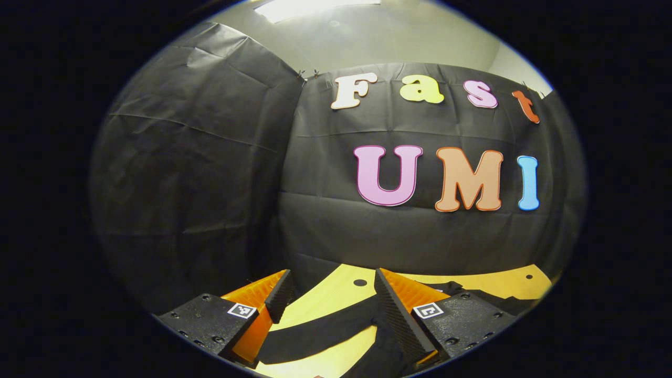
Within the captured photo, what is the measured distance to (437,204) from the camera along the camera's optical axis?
58.8 centimetres

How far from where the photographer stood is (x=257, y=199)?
26.66 inches

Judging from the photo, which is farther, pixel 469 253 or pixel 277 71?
pixel 277 71

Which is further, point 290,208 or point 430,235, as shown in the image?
point 290,208

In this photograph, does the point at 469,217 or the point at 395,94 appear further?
the point at 395,94

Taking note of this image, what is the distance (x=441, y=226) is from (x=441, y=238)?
0.203 ft

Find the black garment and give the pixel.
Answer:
(386,351)

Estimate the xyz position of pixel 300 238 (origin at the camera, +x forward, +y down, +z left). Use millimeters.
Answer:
(777, 269, 173)

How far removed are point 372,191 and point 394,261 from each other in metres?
0.362

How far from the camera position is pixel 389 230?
64.6 cm

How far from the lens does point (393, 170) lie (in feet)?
2.168

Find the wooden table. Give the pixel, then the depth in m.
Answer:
(336, 293), 0.449 m

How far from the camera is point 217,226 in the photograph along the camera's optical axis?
0.463 metres

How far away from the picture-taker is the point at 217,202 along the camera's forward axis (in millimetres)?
475

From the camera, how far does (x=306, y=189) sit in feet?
2.624

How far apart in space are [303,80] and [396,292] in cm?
142.4

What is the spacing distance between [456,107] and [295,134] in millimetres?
911

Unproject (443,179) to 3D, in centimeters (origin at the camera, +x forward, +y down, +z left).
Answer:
(58.3, -5.3, -44.4)

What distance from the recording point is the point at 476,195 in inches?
20.53
